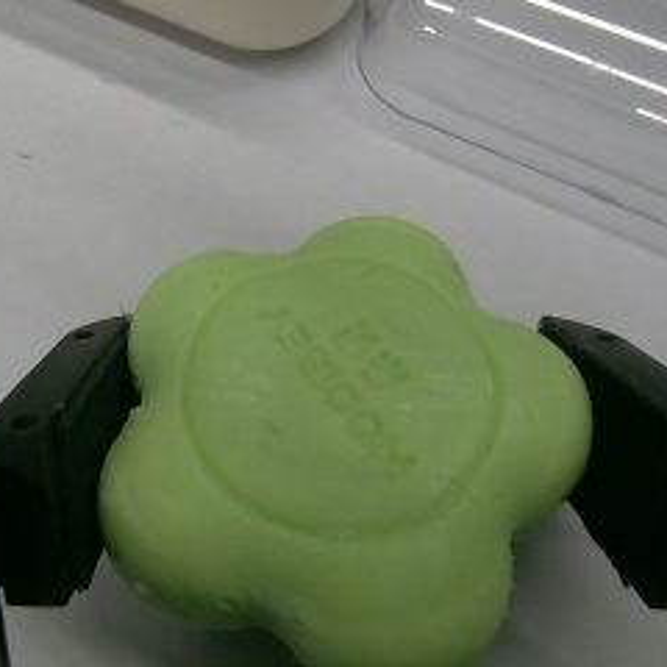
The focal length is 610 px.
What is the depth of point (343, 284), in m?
0.07
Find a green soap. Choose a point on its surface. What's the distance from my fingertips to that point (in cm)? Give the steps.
Where the fingertips would meet: pixel (330, 368), depth ~ 11.2 cm
Green soap: pixel (354, 437), depth ~ 6.6 cm
Forward = object depth - fingertip depth = 6.6 - 11.2 = -4.6 cm
Right of the fingertips ~ -0.1 cm
Down from the fingertips ~ 0.5 cm
Total distance = sqrt(forward**2 + right**2 + down**2) = sqrt((-4.6)**2 + (-0.1)**2 + 0.5**2) = 4.6 cm
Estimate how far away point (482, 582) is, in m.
0.06
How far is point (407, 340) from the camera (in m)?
0.07
